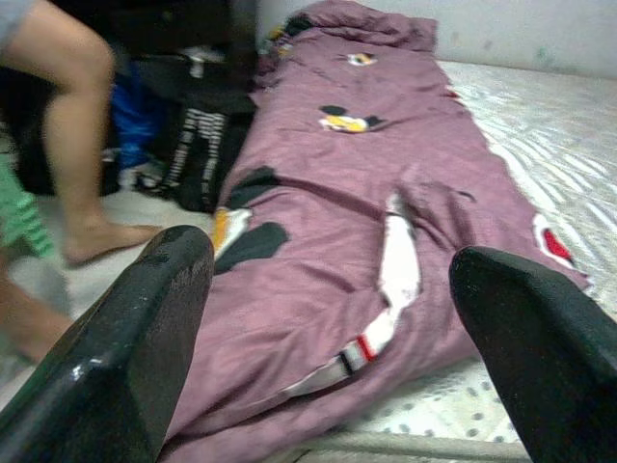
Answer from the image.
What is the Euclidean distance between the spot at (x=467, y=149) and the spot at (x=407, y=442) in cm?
about 54.3 centimetres

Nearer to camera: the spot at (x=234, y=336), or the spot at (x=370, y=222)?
the spot at (x=234, y=336)

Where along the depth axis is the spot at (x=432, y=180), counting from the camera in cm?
about 39.0 centimetres

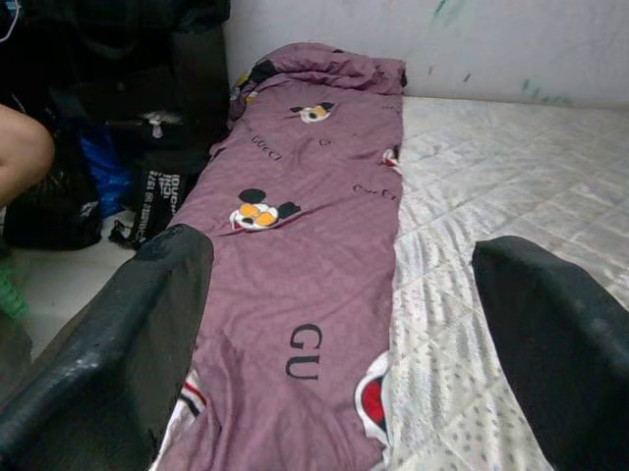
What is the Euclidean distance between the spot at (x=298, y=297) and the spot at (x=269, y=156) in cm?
about 45.2 centimetres

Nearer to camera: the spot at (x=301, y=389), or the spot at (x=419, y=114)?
the spot at (x=301, y=389)

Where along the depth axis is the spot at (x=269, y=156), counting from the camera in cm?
about 95.0 centimetres

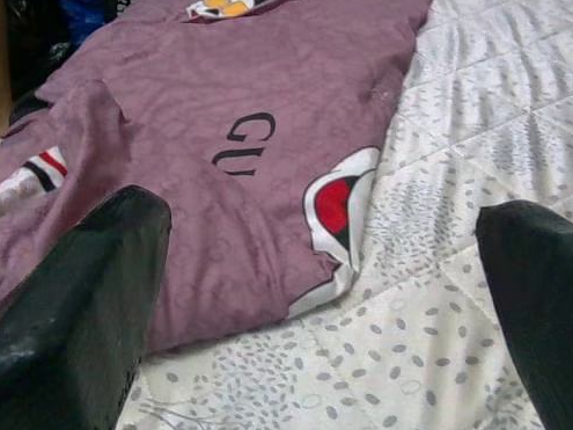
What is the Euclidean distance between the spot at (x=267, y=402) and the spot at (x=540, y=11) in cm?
about 58.9 centimetres

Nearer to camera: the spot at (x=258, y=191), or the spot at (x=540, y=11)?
the spot at (x=258, y=191)

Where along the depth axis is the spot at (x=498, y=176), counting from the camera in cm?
about 39.2 centimetres

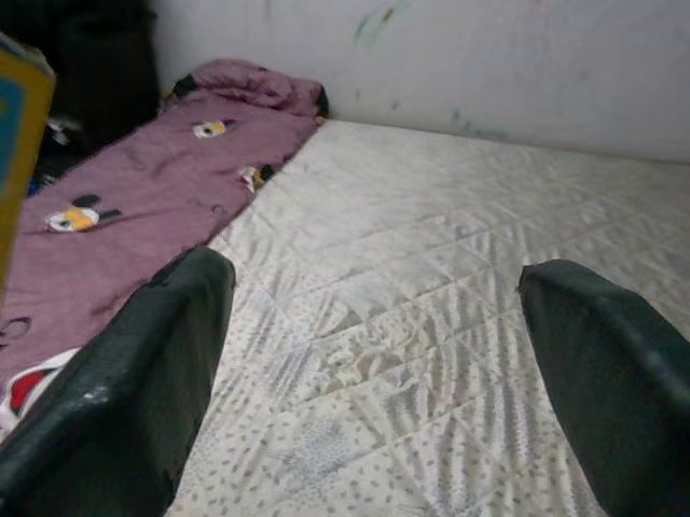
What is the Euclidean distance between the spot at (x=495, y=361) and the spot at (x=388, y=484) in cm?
about 24.2 centimetres

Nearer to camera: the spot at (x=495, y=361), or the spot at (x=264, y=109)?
the spot at (x=495, y=361)

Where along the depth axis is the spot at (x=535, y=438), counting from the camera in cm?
about 52.6 centimetres

